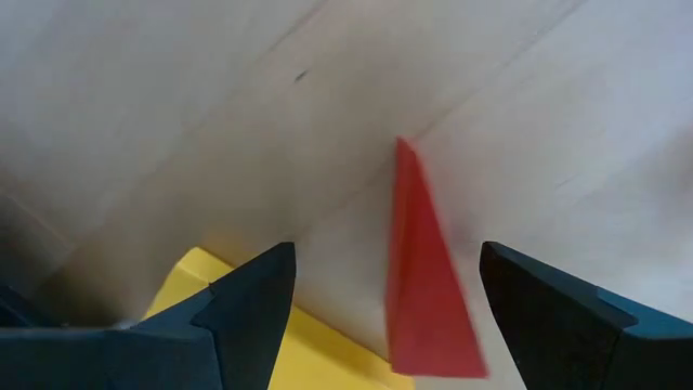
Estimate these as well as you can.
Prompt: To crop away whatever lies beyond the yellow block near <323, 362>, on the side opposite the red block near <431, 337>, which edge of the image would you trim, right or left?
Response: left

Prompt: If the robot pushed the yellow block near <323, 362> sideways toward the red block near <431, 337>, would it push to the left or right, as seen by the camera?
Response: right

